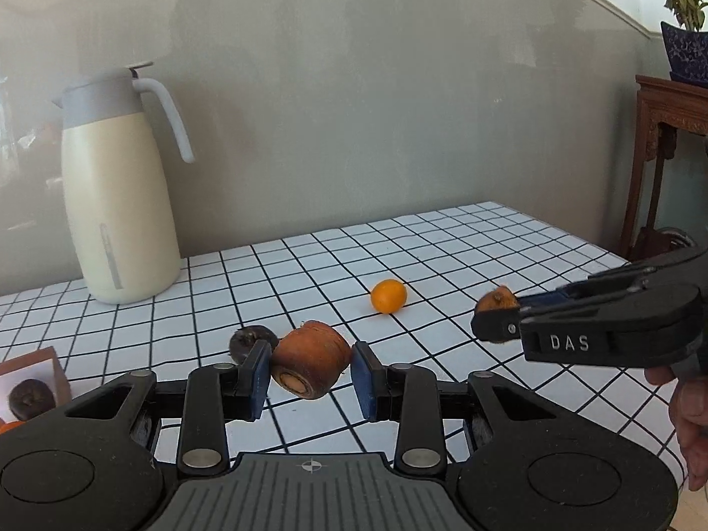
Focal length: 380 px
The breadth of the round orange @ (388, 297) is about 36 millimeters.
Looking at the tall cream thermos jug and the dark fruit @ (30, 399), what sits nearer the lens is the dark fruit.
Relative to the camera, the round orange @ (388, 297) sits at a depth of 353 millimeters.
